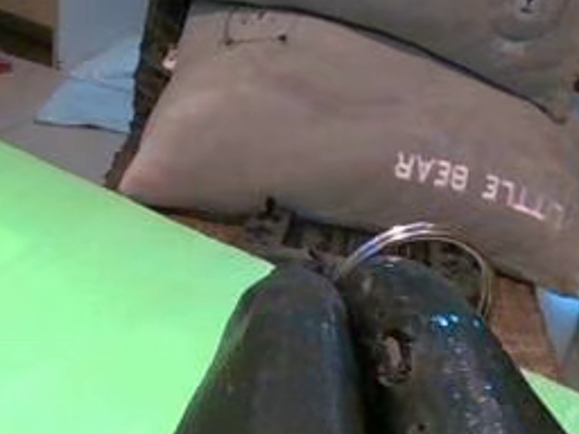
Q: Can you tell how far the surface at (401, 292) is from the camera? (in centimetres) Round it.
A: Estimated at 8 cm.
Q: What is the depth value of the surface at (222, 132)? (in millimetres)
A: 784 mm or so.
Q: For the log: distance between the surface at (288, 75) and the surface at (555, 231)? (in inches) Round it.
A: Straight line: 10 in.
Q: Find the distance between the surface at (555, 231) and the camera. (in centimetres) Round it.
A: Somewhere near 76 cm.
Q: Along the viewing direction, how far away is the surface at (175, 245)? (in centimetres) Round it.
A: Its depth is about 52 cm.
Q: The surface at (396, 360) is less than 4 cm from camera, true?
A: no
